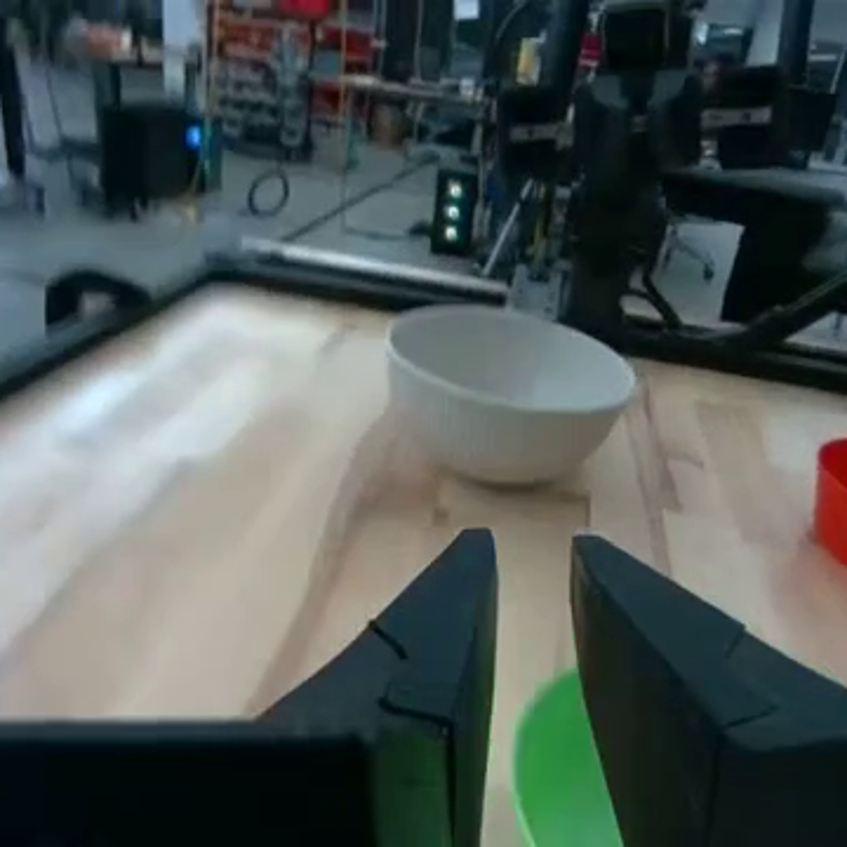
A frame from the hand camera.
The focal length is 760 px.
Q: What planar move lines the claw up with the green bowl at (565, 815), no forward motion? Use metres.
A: right 0.023, down 0.152
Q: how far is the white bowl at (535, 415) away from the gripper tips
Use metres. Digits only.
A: 0.282
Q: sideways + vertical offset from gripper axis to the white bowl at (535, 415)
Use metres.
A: right 0.024, down 0.070
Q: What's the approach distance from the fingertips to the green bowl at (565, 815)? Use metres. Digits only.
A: 0.098
